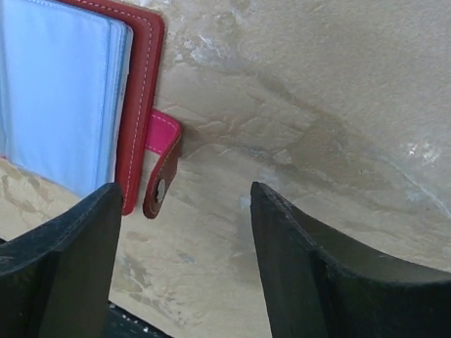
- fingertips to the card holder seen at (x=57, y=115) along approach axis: 0.047 m
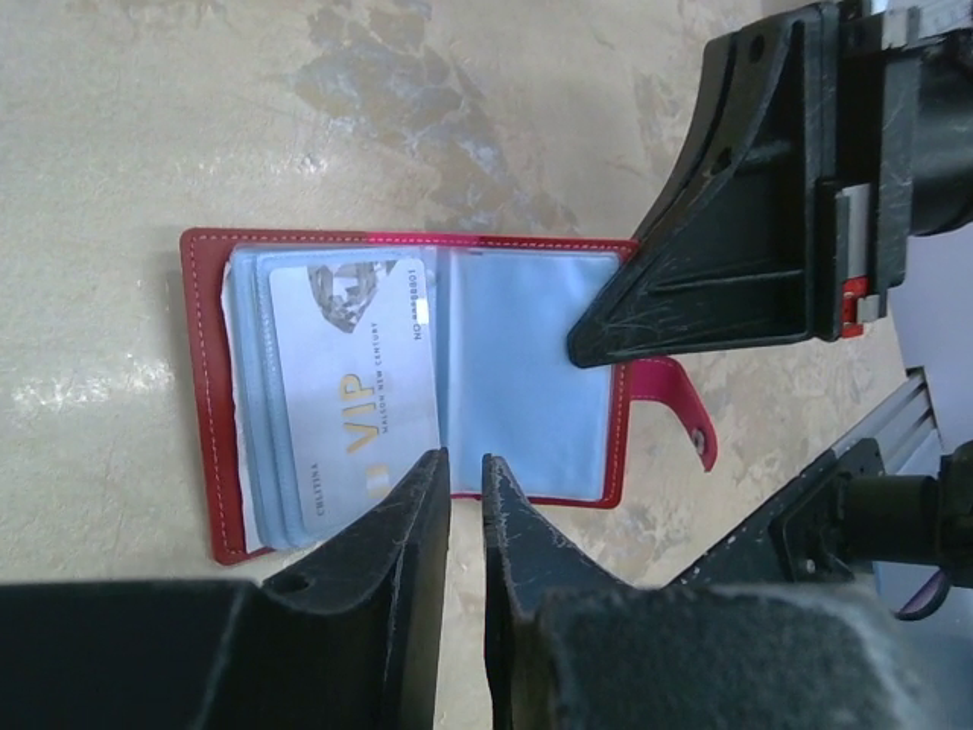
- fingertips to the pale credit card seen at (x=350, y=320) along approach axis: 0.059 m
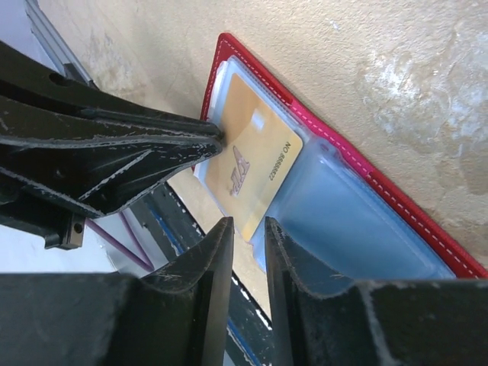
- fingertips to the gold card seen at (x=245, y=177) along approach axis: 0.029 m
